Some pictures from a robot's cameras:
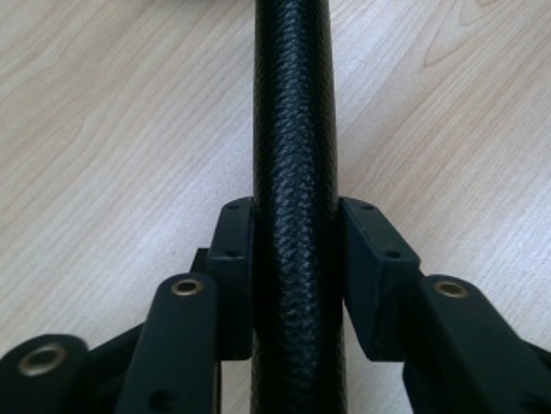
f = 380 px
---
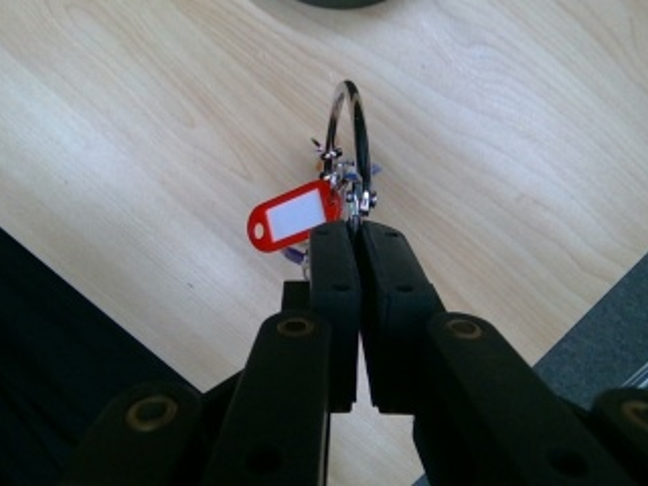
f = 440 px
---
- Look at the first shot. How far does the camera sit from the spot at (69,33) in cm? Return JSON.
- {"value_cm": 22.8}
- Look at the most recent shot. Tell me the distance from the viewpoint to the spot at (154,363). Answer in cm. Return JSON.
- {"value_cm": 31.2}
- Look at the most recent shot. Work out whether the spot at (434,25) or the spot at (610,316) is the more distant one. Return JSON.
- {"value": "spot at (610,316)"}
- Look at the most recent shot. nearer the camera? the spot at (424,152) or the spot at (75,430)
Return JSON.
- {"value": "spot at (424,152)"}
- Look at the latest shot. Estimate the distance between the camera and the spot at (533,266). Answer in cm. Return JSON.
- {"value_cm": 29.4}
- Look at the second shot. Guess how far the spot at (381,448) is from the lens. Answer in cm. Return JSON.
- {"value_cm": 31.2}
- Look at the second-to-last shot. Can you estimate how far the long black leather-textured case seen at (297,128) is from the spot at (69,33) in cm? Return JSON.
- {"value_cm": 20.3}
